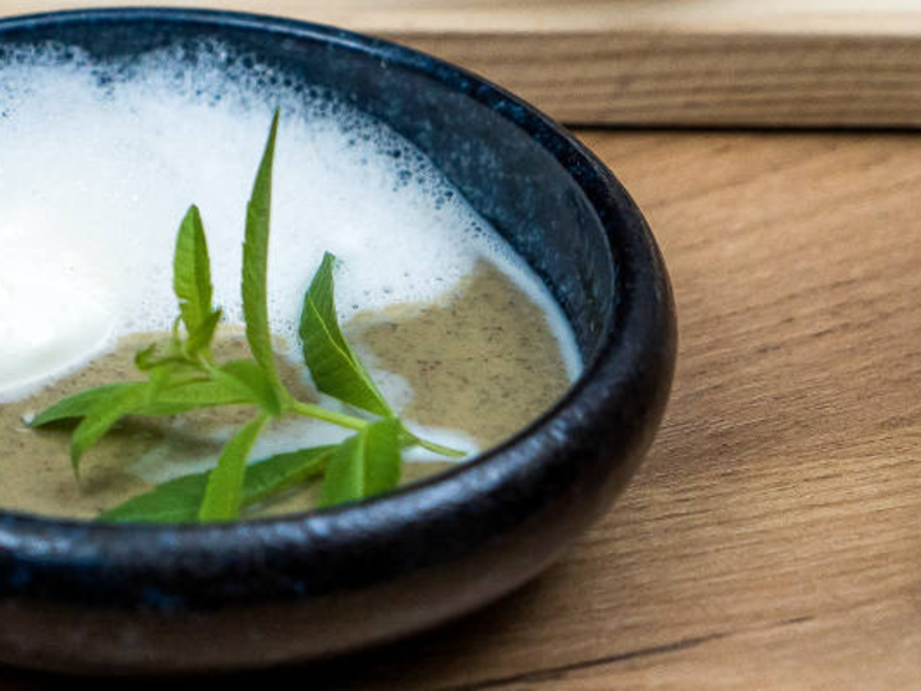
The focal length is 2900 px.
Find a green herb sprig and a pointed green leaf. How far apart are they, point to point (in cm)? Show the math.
Green herb sprig: at (246, 383), depth ≈ 43.1 cm
Pointed green leaf: at (259, 264), depth ≈ 43.4 cm
Difference in the image plane ≈ 1.8 cm
Depth difference = 43.4 - 43.1 = 0.3 cm
Distance = √(difference in the image plane² + depth difference²) = √(1.8² + 0.3²) = 1.8 cm
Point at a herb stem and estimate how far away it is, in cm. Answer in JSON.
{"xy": [361, 423], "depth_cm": 42.7}
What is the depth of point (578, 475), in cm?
40.4
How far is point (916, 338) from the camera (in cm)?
52.4
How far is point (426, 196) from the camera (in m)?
0.499
